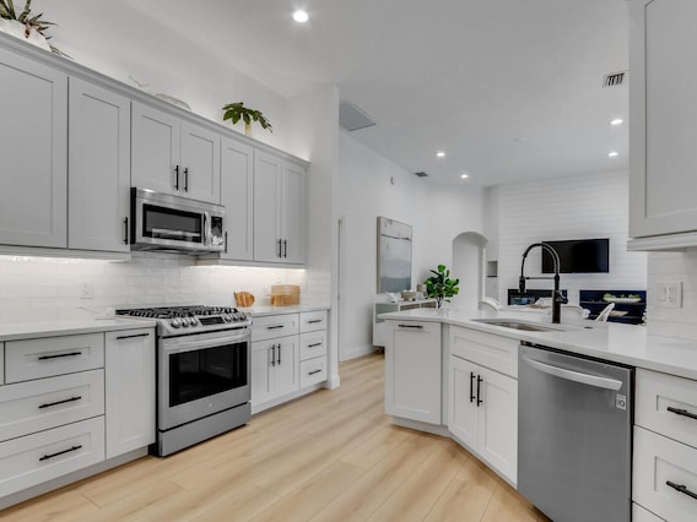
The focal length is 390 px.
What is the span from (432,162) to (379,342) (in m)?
3.41

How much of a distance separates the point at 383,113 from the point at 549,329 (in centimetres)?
353

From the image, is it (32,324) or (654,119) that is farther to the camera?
(32,324)

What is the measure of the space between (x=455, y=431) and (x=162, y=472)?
1921 mm

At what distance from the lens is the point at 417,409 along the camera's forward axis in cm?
300

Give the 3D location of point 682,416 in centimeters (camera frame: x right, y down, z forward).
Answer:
(111, 52, 135)

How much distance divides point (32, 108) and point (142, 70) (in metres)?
1.21

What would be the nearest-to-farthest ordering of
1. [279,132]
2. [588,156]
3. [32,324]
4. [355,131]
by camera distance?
[32,324]
[279,132]
[355,131]
[588,156]

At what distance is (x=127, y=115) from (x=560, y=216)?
8002 millimetres

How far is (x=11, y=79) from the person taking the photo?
210cm

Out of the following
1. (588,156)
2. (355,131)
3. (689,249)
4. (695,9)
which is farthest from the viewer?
(588,156)

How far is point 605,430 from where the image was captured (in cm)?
161

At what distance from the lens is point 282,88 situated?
4.45 meters

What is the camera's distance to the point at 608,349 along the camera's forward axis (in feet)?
5.38

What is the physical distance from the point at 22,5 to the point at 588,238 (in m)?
8.79

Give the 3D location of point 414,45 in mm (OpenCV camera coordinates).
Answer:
(588, -1945, 3551)

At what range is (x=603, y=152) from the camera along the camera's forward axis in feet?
21.7

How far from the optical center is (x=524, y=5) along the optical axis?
304 centimetres

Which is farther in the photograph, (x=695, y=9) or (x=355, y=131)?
(x=355, y=131)

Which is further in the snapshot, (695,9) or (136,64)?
(136,64)

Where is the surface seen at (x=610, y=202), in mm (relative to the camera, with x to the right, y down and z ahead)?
(5027, -1122, 7738)

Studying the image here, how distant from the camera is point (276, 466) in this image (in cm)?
246

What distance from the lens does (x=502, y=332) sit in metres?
2.22
